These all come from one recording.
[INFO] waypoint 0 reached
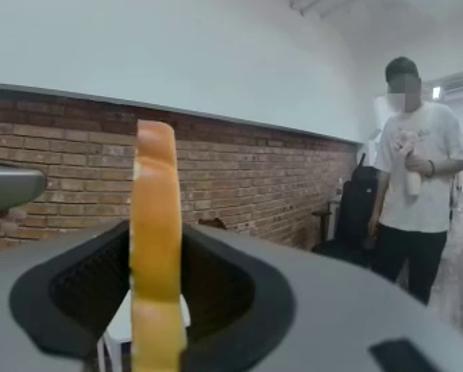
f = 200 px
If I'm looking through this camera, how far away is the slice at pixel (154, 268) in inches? The estimated depth of the slice at pixel (154, 268) from the camera is 3.5 inches.
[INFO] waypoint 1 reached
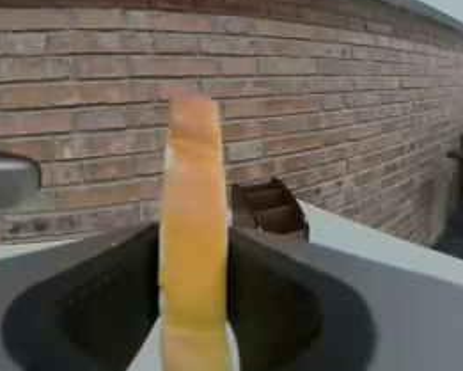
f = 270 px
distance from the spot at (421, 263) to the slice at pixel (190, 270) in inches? The direct distance between the spot at (421, 263) and the slice at pixel (190, 270) works out to 19.8 inches.
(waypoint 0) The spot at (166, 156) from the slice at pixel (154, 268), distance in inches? The spot at (166, 156) and the slice at pixel (154, 268) sit about 2.1 inches from each other.
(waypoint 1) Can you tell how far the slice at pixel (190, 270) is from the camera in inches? The distance between the camera and the slice at pixel (190, 270) comes out to 3.7 inches.
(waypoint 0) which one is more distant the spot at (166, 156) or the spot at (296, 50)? Between the spot at (166, 156) and the spot at (296, 50), the object deeper in the scene is the spot at (296, 50).
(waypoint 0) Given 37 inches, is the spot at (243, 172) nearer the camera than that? No.
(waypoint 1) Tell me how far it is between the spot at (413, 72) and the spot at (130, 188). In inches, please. The spot at (130, 188) lies at a distance from the spot at (413, 72) of about 51.3 inches.
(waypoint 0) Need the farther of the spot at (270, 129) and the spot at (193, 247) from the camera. Of the spot at (270, 129) and the spot at (193, 247), the one sitting further away is the spot at (270, 129).
